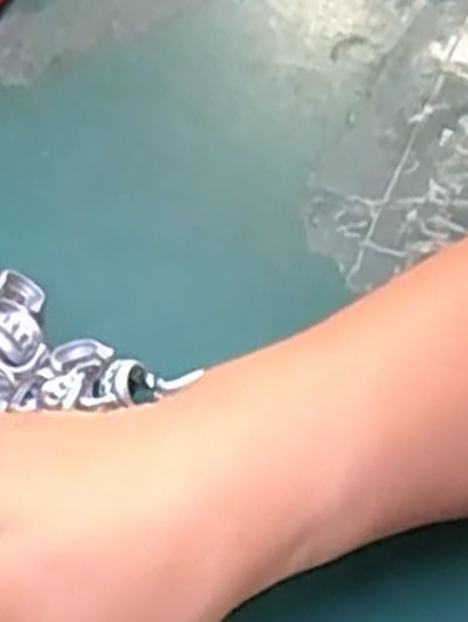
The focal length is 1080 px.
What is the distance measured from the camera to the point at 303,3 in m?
0.440

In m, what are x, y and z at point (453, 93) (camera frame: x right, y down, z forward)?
(0.080, -0.079, 0.413)

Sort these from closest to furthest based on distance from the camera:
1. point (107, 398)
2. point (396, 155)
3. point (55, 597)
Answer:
point (55, 597) < point (107, 398) < point (396, 155)

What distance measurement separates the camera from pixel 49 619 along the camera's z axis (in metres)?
0.214

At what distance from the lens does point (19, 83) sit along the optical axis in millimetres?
407

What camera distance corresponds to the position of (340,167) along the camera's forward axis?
15.22 inches

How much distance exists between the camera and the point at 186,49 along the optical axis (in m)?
0.424

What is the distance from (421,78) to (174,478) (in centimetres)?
23.3

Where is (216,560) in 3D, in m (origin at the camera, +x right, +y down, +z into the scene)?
(-0.004, 0.054, 0.230)

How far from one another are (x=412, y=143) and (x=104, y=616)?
236mm

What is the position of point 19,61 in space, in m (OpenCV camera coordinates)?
(-0.081, -0.093, 0.414)

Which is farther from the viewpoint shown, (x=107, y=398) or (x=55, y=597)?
(x=107, y=398)

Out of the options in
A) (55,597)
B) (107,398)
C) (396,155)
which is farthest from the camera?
(396,155)

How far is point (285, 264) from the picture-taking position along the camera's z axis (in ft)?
1.189

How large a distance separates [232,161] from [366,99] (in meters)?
0.060

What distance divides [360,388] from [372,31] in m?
0.216

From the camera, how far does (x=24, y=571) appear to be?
0.211 metres

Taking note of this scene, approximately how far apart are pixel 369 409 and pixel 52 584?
3.38 inches

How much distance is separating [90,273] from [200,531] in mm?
146

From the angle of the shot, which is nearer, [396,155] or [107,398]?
[107,398]

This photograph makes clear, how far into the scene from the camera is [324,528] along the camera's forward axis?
24.5 cm

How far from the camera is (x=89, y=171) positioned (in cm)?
38.2
